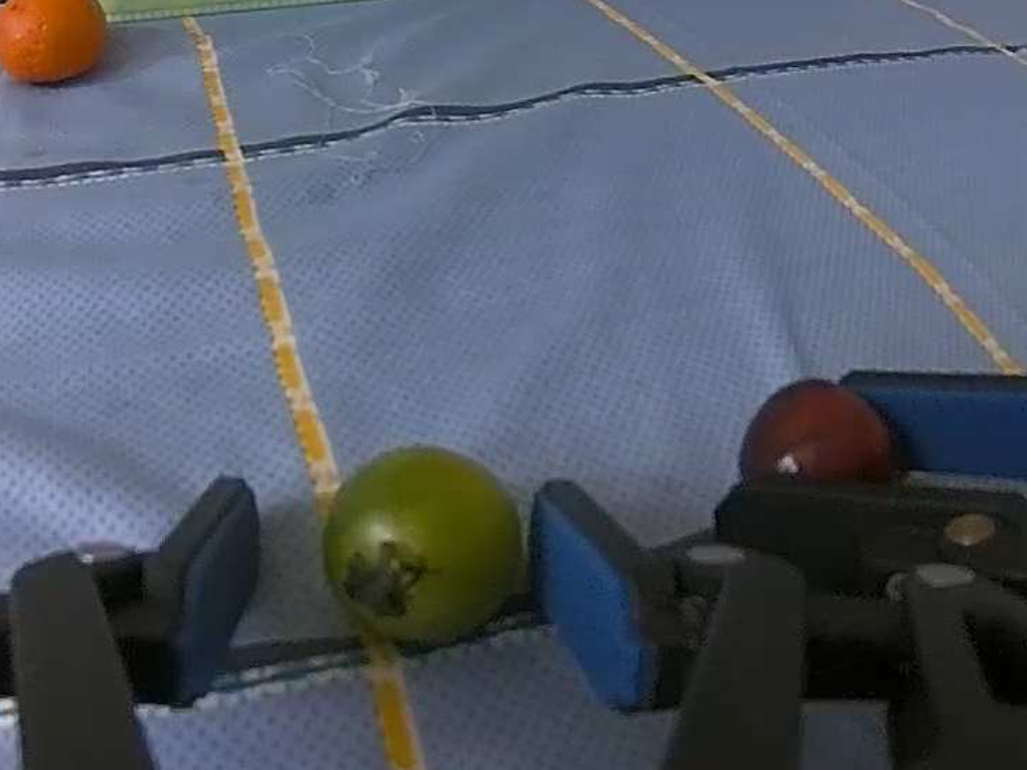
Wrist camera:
Query: Suppose the green fruit near (419, 538) and the orange near (52, 25) swapped spots. In the image, which side of the orange near (52, 25) would the green fruit near (419, 538) then be on: right or left?
Result: Left
Query: Of the green fruit near (419, 538) and the orange near (52, 25), is the green fruit near (419, 538) the one that isn't nearer the camera?
Result: No
Query: To slide the orange near (52, 25) until it touches the green fruit near (419, 538), which way, right or left, must the orange near (52, 25) be pushed as seen in the image?
Result: Right
Query: Ranked by vertical place in the image, with rank 1 nearest the top edge, which of the green fruit near (419, 538) or the orange near (52, 25) has the higher-numbered rank?
Result: The green fruit
Query: Pulled directly away from the camera, would the orange near (52, 25) lead the way ahead of the green fruit near (419, 538)?
Result: Yes
